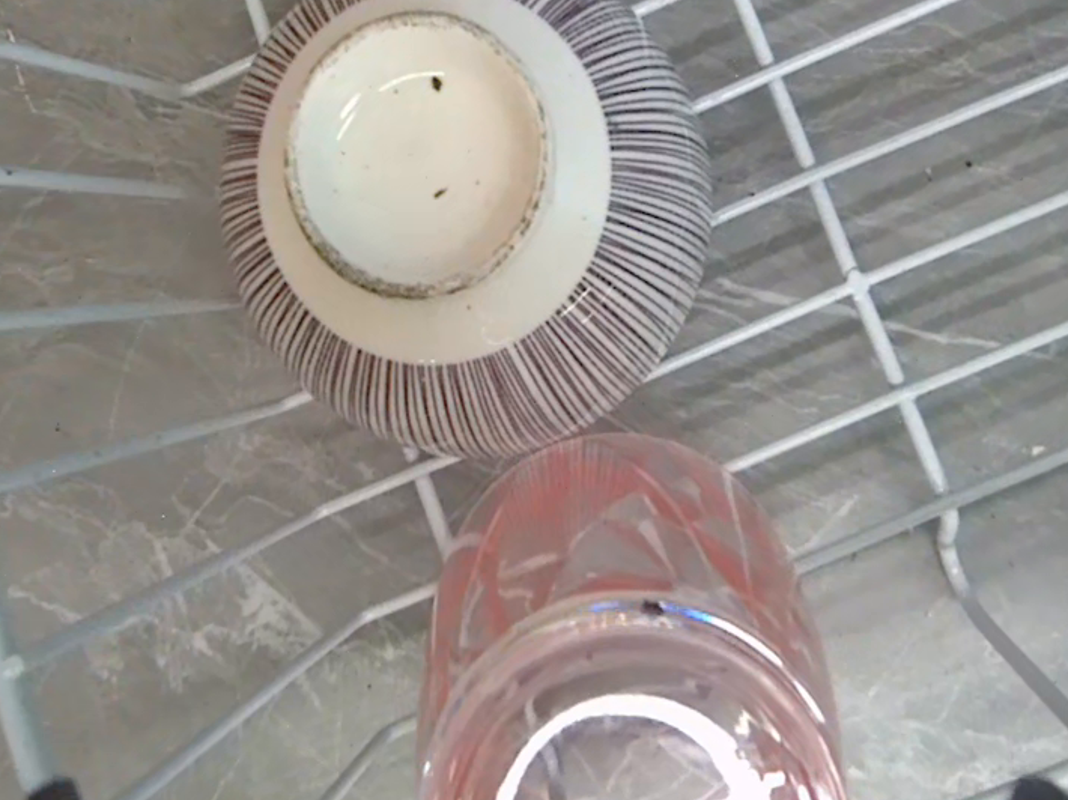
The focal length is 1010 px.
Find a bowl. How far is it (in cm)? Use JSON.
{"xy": [467, 167], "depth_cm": 18.6}
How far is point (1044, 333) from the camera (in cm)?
23.9
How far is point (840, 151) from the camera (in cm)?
26.2
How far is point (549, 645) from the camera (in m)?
0.14
